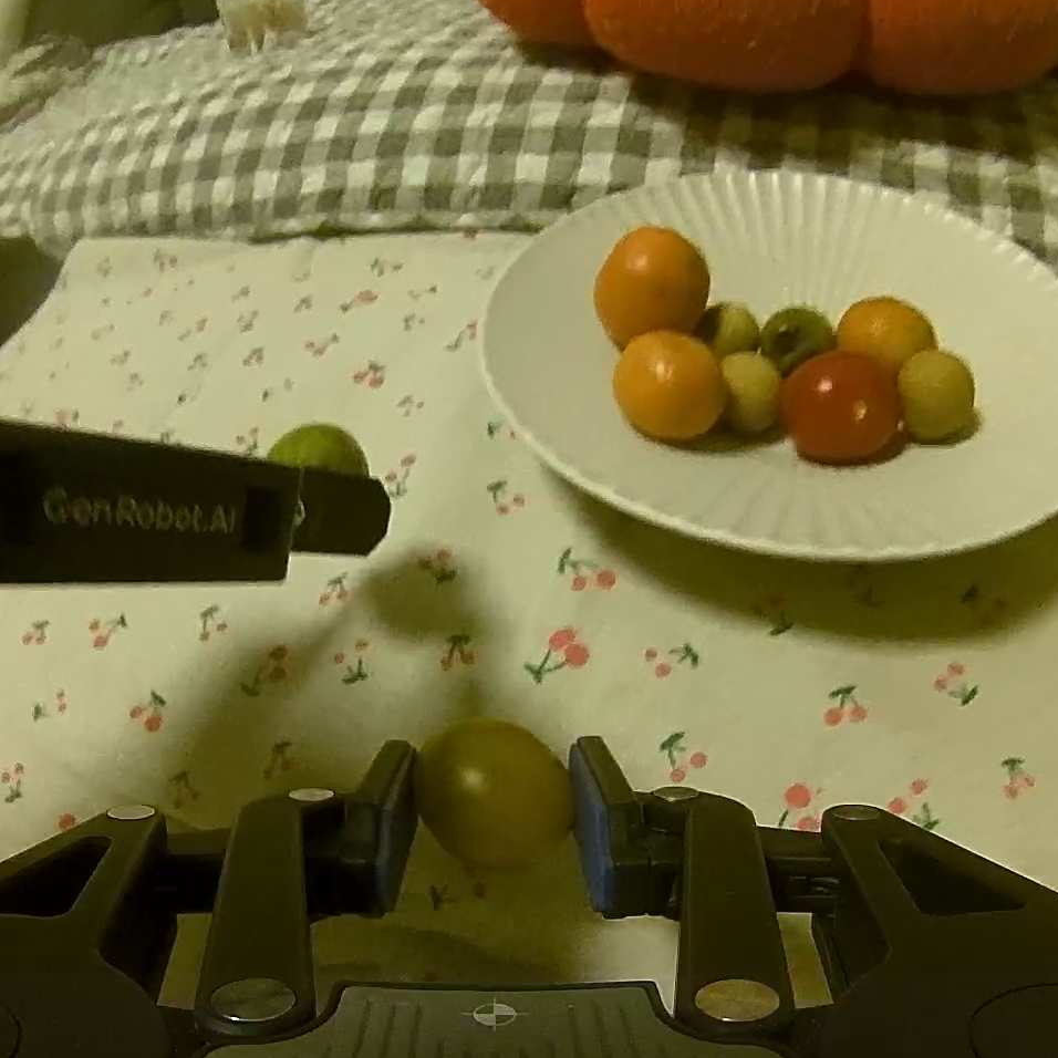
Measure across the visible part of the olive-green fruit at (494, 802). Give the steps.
True span ≈ 2.5 cm
Edge pixels: (488, 718), (500, 870)
Span in the image = √((500 − 488)² + (870 − 718)²) = 152 px
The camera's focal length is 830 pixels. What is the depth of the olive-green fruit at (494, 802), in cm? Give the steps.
Distance = focal length × true span / span in the image = 830 × 2.5 / 152 = 13.7 cm
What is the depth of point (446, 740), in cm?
13.5
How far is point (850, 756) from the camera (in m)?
0.18
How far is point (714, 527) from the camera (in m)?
0.19
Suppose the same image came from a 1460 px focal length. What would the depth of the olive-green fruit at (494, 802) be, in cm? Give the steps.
Distance = focal length × true span / span in the image = 1460 × 2.5 / 152 = 24.0 cm
